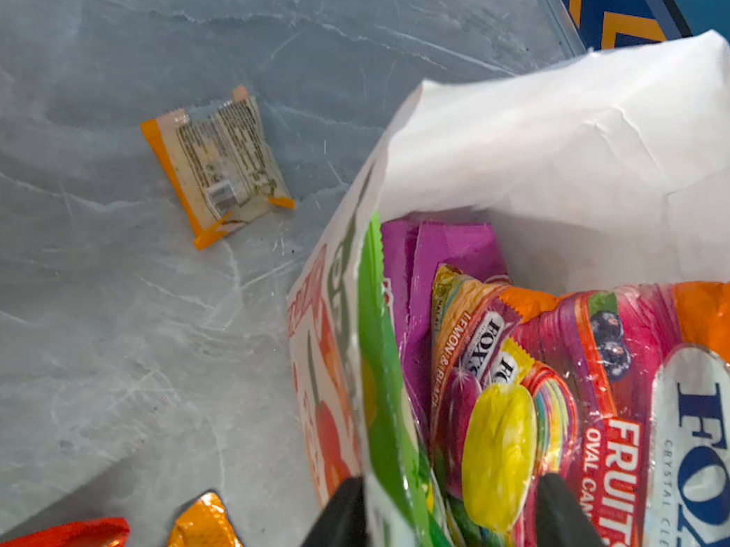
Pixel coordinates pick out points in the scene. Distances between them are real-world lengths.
Straight-line distance, point (441, 403) to point (49, 442): 24 cm.
Point (49, 442) is at a depth of 32 cm.
Seen from the camera, point (118, 147) lies at a depth of 37 cm.
Ranking point (191, 185) and point (411, 295) by depth, the farther comes out as point (191, 185).
